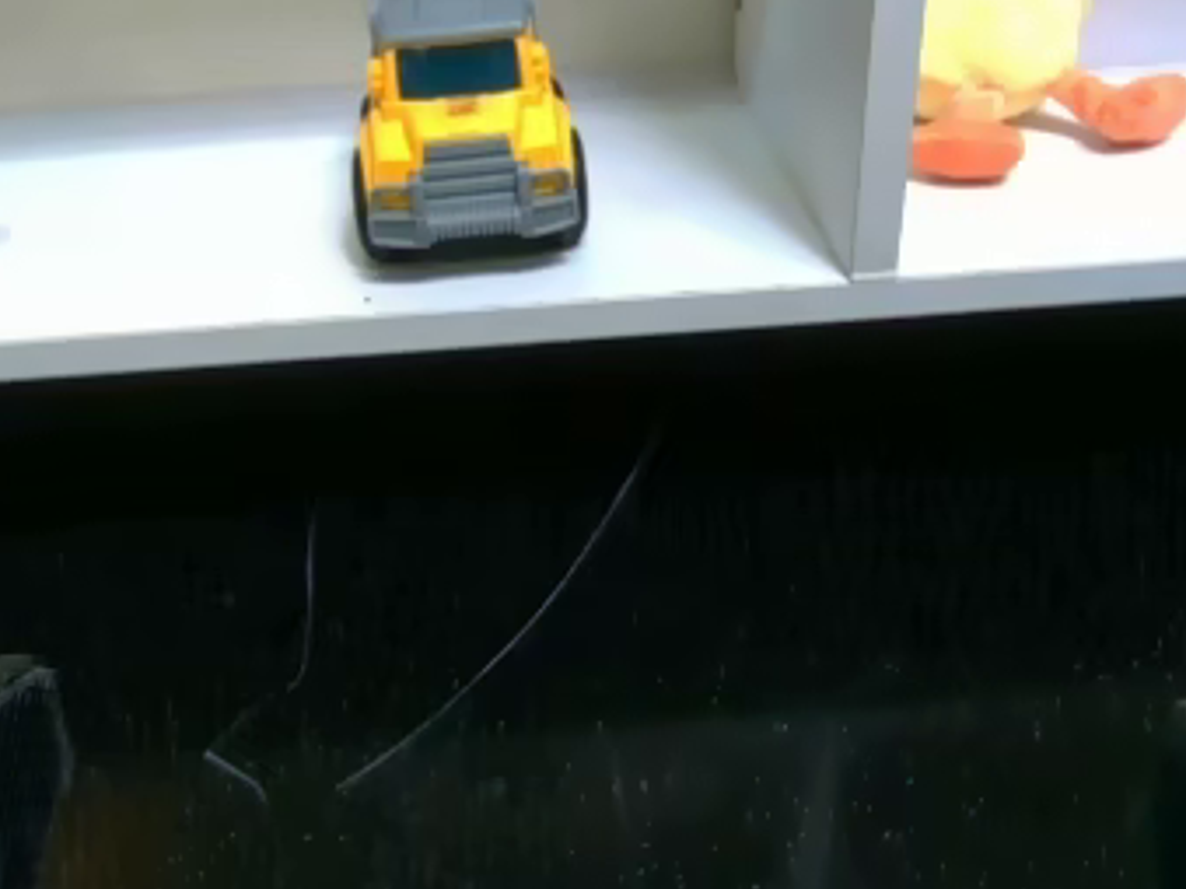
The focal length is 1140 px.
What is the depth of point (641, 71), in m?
0.45
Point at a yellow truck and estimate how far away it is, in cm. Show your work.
Position in the image: (474, 152)
Edges: (362, 105), (568, 105)
Span in the image = 568 − 362 = 206 px
True span ≈ 5.8 cm
Depth = focal length × true span ÷ span in the image = 1140 × 5.8 ÷ 206 = 32.1 cm
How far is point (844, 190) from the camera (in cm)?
30.1
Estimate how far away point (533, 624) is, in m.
0.33
